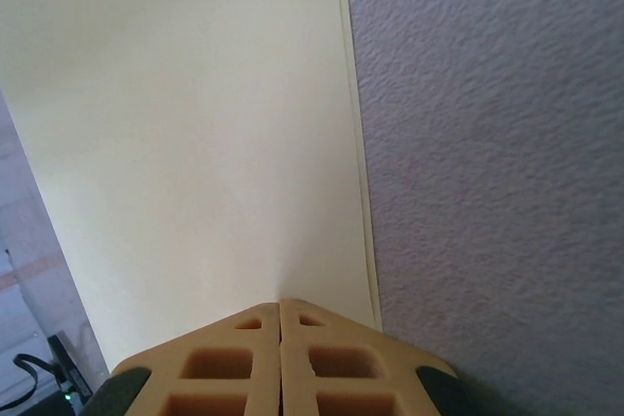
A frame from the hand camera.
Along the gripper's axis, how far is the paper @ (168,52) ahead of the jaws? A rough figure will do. Looks like 22 millimeters.
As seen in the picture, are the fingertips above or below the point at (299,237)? In the picture, the fingertips are below the point at (299,237).
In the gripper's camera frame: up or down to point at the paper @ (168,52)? Up, in its own frame.
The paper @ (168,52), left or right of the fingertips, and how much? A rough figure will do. 25 millimeters to the left.
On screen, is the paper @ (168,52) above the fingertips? Yes.
